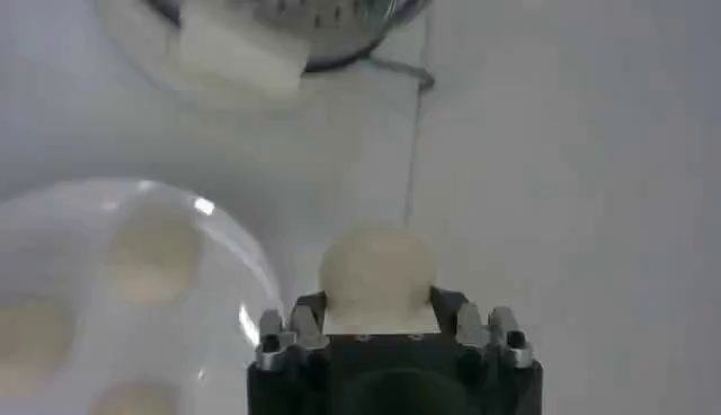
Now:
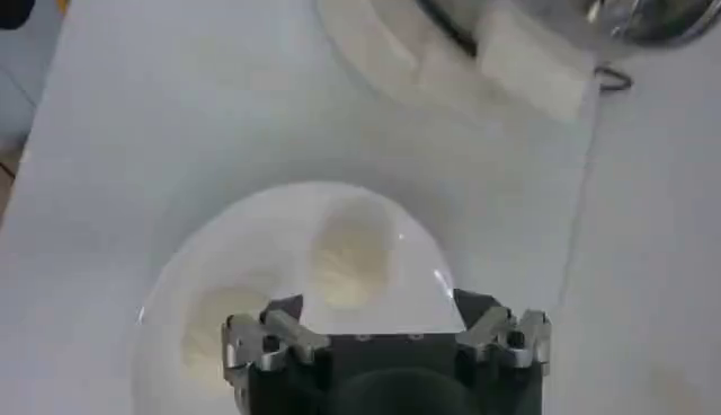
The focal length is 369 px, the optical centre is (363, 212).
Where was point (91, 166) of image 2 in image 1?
out of view
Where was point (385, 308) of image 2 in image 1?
[221, 270]
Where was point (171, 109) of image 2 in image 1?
out of view
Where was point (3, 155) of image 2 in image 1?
out of view
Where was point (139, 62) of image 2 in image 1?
out of view
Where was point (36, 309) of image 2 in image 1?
out of view
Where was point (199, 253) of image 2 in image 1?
out of view
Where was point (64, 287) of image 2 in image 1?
out of view
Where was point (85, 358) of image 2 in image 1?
out of view
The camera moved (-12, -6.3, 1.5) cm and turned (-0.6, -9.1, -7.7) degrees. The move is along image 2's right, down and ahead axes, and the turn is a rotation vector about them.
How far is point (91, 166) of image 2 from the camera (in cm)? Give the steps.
In image 1: out of view, so can't triangulate
Depth by eye ≈ 30.1 cm
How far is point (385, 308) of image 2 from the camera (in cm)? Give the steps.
In image 1: (221, 270)
Lens distortion: small
Without the rotation = (221, 270) rotated by (0.6, 9.1, 7.7) degrees = (279, 249)
Parallax in x = 279 - 385 = -106 px
Pixels from centre = 279 - 363 = -84 px
Depth = (focal length * move right - pixels from centre * move ahead) / parallax = (369 * (-12) - (-84) * 1.5) / (-106) = (-4428 - (-126)) / (-106) = -4302 / (-106) = 40.6 cm
